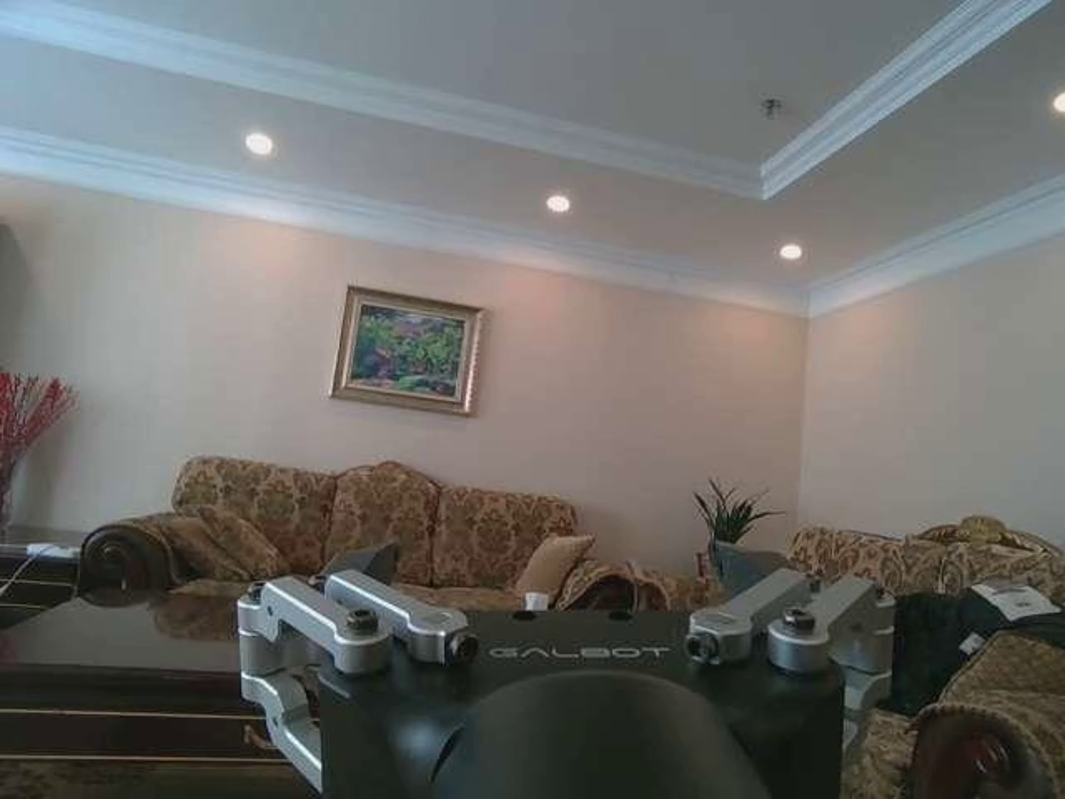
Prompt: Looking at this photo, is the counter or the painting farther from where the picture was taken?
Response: painting

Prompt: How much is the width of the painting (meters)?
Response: 0.76

